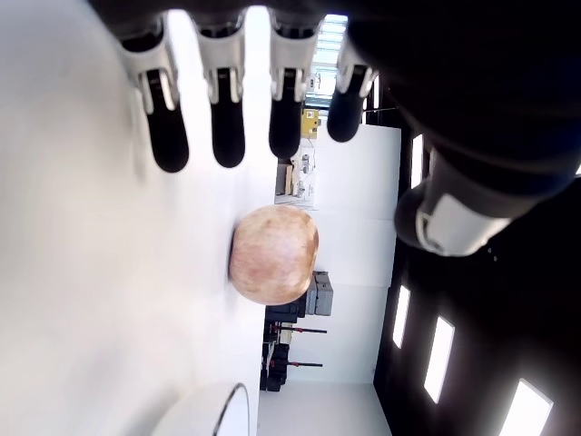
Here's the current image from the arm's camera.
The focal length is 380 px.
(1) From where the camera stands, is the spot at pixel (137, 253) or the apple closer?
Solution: the spot at pixel (137, 253)
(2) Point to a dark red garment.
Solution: not in view
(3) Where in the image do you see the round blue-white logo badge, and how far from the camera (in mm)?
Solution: no round blue-white logo badge visible
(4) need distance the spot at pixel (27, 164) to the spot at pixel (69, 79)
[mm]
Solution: 26 mm
